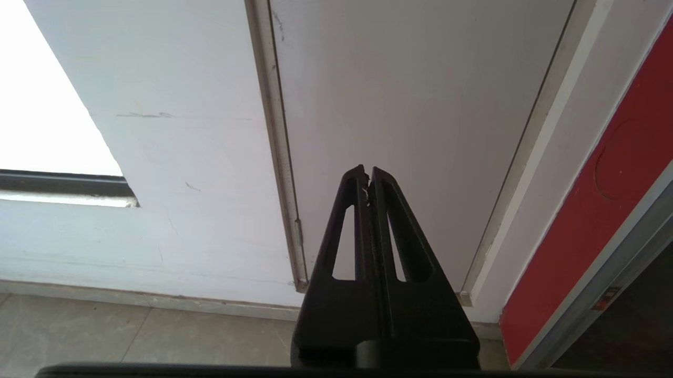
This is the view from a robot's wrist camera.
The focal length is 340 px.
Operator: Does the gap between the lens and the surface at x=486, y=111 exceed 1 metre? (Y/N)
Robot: N
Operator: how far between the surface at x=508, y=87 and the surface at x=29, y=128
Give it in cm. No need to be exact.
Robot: 115 centimetres
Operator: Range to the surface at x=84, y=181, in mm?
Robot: 974 millimetres
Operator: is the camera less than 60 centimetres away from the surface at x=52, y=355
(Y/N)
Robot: N
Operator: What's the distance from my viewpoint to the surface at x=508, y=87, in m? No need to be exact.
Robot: 0.65 metres
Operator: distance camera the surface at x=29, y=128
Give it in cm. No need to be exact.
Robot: 89 centimetres
